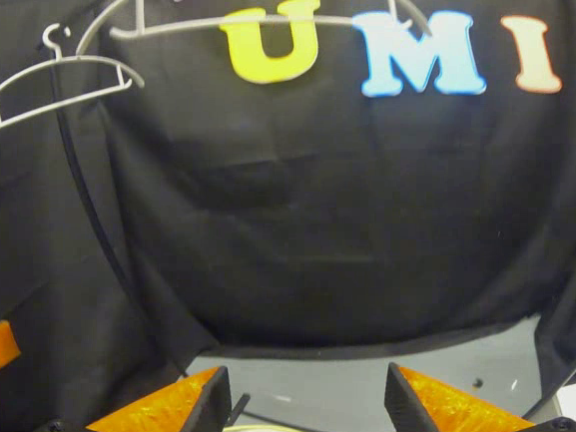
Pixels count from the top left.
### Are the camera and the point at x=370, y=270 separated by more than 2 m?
Nope.

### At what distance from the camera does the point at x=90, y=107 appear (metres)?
0.881 m.

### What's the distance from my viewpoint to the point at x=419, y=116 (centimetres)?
78.8 cm.

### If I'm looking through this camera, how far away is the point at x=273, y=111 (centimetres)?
85.8 cm.

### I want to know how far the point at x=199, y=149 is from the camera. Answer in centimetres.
92.8 cm.

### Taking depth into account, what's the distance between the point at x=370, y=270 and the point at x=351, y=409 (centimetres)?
60.6 cm.

